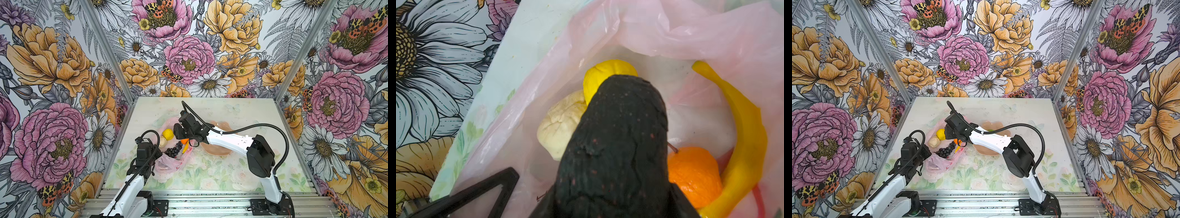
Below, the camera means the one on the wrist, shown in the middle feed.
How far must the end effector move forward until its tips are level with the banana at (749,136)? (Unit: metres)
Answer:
Still 0.062m.
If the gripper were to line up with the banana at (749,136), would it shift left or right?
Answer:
Hmm, right.
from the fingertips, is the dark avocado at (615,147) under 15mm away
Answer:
nope
